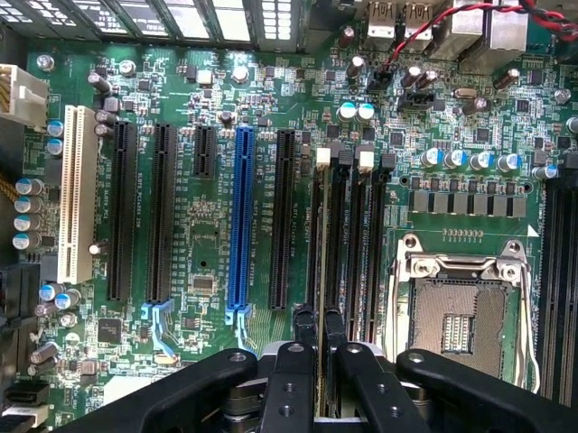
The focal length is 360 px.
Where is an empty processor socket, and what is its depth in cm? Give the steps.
Location: (461, 317)
Edges: (387, 302), (518, 312)
Size in pixels = sqrt((518 - 387)^2 + (312 - 302)^2) = 131 px
Real size ≈ 7.2 cm
Distance from the camera = focal length * real size / size in pixels = 360 * 7.2 / 131 = 19.8 cm
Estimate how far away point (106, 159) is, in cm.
18.2
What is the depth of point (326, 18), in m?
0.179
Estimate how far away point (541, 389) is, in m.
0.187
